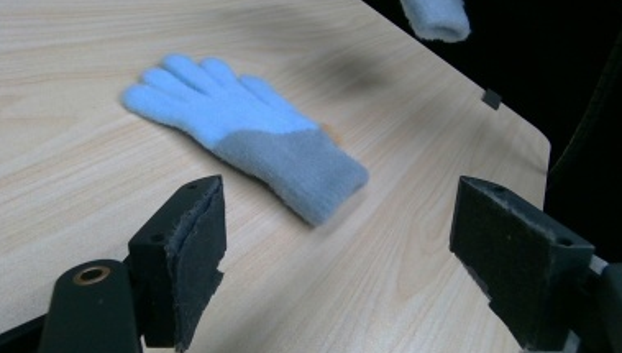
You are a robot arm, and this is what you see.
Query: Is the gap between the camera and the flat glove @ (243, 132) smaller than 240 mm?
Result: yes
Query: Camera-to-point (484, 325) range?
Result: 183 mm
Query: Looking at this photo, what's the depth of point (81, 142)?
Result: 156 mm
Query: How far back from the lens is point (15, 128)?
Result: 148 mm
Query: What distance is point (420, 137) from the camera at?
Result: 289 mm
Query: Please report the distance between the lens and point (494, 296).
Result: 84 mm
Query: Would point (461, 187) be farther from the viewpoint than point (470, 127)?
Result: no
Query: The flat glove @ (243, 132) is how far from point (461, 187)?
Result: 118 mm
